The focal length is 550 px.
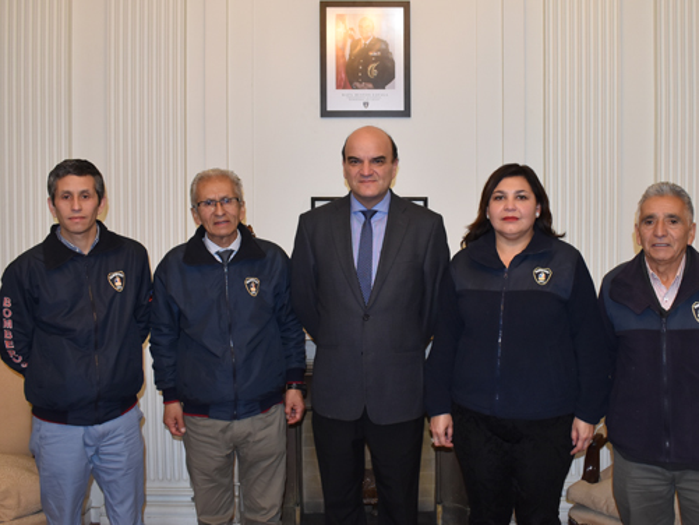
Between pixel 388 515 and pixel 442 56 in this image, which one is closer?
pixel 388 515

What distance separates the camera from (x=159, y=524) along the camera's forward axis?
10.2 ft

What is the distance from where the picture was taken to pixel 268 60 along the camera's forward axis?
3090 mm

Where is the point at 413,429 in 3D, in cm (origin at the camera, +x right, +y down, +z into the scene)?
(24, 60, 198)

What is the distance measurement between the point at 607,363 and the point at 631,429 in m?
0.23

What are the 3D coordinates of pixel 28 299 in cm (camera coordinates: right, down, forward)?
(-117, 14, 214)

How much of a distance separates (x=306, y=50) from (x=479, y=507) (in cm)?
245

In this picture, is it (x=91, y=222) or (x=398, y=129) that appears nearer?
(x=91, y=222)

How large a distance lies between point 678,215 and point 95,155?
290cm

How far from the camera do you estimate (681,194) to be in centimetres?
181

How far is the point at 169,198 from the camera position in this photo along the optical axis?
312cm

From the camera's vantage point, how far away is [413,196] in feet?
10.0

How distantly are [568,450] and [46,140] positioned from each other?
10.0 feet

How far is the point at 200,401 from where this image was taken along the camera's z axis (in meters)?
2.11

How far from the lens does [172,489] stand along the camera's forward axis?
10.3 feet

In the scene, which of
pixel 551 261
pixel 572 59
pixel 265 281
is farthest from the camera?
pixel 572 59

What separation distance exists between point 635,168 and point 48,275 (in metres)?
2.86

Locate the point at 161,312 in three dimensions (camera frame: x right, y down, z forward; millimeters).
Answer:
(-713, 189, 2183)

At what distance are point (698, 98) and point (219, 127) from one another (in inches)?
104

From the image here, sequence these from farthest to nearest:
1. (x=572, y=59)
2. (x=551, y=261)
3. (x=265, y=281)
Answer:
(x=572, y=59)
(x=265, y=281)
(x=551, y=261)

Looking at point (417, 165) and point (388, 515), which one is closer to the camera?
point (388, 515)

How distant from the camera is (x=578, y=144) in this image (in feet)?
9.60

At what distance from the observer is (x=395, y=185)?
3.07 metres
